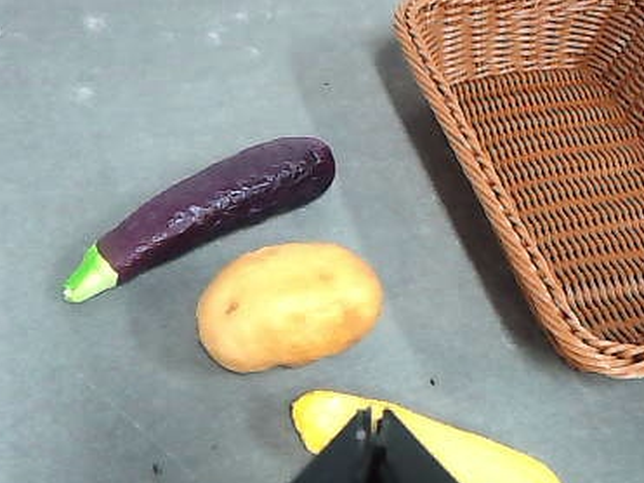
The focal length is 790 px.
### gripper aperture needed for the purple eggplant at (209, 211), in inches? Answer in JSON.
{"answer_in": 1.5}

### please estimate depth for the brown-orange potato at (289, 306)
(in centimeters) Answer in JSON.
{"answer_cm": 37.9}

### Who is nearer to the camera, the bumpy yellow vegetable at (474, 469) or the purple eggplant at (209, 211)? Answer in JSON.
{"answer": "bumpy yellow vegetable"}

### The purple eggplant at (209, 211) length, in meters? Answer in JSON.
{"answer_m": 0.158}

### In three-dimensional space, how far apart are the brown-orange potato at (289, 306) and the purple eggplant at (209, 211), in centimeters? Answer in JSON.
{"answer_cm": 9.1}

